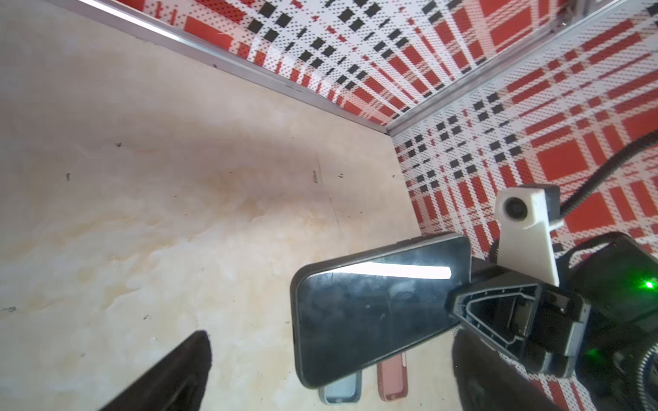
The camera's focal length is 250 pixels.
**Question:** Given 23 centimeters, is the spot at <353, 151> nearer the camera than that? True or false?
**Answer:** false

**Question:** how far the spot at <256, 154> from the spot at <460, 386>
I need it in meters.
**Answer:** Roughly 0.333 meters in a straight line.

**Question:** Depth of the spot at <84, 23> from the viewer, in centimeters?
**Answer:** The spot at <84, 23> sits about 25.2 centimeters away.

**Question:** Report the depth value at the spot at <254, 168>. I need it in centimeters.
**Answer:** That's 34.8 centimeters.

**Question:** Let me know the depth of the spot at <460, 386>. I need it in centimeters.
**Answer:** Around 9.0 centimeters.

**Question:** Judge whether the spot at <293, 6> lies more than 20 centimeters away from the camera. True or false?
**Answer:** true

